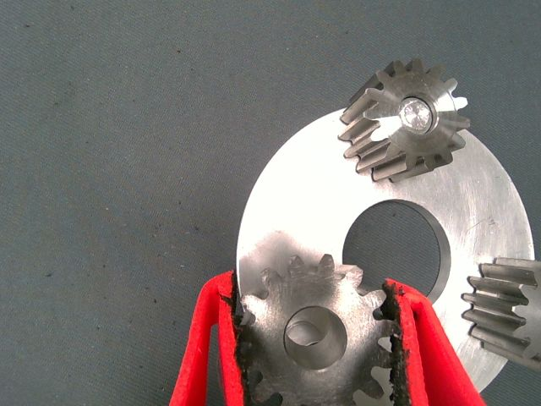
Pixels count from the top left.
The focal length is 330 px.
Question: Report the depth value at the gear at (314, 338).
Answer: Around 0.082 meters.

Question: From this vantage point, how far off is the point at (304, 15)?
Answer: Around 0.156 meters.

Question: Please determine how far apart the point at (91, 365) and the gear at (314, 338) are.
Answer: Around 0.099 meters.

